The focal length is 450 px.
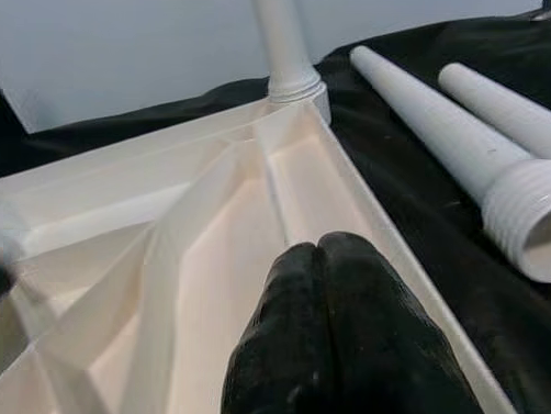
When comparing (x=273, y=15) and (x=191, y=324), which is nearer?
(x=191, y=324)

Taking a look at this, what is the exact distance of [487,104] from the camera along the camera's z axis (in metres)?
0.296

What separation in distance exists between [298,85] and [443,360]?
1.017 feet

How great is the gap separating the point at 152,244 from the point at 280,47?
0.190m

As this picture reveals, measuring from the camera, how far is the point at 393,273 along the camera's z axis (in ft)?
0.246

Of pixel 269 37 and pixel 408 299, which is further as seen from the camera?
pixel 269 37

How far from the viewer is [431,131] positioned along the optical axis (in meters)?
0.277

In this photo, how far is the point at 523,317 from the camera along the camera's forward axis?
17.2 centimetres

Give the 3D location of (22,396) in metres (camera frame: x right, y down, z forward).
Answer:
(-0.101, 0.076, 0.179)

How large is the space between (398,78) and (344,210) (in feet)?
0.561

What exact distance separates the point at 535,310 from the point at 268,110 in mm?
232

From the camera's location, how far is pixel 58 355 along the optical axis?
0.641 feet

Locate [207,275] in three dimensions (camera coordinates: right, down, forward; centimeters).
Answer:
(-3.5, 3.5, 23.0)

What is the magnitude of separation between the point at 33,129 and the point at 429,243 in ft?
2.046

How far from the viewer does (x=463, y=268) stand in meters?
0.201

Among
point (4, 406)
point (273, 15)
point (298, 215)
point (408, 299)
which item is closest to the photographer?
point (408, 299)

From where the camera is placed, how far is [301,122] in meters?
0.319

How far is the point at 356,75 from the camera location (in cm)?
45.5

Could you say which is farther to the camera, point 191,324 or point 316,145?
point 316,145

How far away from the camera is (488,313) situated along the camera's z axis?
178 mm

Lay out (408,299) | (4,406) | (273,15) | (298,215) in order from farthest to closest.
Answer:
(273,15) → (298,215) → (4,406) → (408,299)

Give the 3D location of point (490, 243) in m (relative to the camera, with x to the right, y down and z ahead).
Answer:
(0.100, 0.017, 0.205)

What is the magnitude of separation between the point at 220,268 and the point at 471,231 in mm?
129
